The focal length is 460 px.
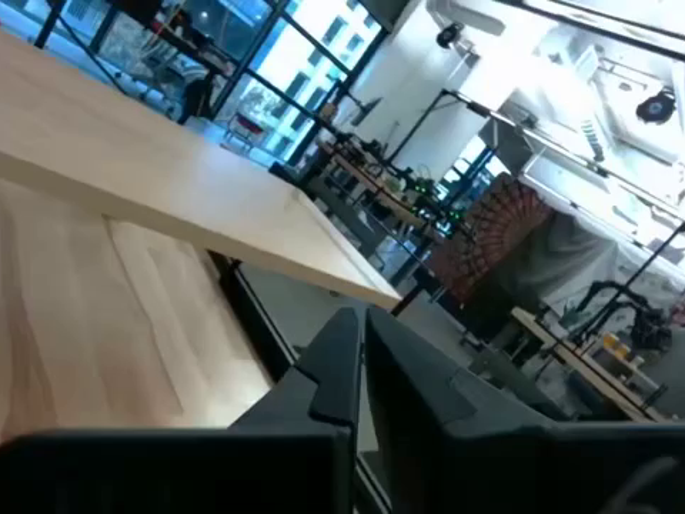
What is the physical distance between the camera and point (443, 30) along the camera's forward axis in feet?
13.183

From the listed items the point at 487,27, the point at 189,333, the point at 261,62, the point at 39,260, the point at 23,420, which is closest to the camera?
the point at 23,420

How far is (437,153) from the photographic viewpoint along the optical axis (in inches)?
153.79

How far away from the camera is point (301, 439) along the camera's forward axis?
3.5 centimetres

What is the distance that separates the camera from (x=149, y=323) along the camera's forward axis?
1.288 feet

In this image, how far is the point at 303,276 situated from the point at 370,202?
10.954ft

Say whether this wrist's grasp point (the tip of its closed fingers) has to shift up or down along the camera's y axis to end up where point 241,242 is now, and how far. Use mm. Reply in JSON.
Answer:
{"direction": "up", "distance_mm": 27}

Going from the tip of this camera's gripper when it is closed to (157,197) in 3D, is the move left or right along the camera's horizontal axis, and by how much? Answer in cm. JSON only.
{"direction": "left", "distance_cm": 10.1}

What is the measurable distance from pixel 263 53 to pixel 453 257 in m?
2.109

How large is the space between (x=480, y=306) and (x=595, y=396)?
117.4 cm

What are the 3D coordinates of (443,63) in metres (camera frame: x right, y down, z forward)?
(0.849, -1.640, 3.983)

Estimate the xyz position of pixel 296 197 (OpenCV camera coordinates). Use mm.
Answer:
(-47, -59, 468)

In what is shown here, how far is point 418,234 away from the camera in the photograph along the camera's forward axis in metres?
3.595

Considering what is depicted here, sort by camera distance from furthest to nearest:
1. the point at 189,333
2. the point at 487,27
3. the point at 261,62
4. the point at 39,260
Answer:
the point at 487,27 > the point at 261,62 > the point at 189,333 > the point at 39,260

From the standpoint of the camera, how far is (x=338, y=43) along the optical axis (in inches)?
148.71

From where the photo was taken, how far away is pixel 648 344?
2481mm

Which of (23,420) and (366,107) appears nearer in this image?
(23,420)

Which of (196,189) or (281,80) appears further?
(281,80)

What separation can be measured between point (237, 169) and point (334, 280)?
14.6 cm

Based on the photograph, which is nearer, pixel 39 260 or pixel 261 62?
pixel 39 260

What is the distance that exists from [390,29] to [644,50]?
74.59 inches

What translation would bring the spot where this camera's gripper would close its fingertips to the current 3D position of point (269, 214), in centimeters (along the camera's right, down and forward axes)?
(-6.2, -5.0, 23.8)

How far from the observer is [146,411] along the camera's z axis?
309mm

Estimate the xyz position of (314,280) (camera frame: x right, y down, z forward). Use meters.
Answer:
(-0.019, 0.016, 0.315)

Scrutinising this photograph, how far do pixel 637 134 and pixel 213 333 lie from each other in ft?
14.086

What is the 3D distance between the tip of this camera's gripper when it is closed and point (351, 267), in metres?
0.267

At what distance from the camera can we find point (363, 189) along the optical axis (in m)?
3.621
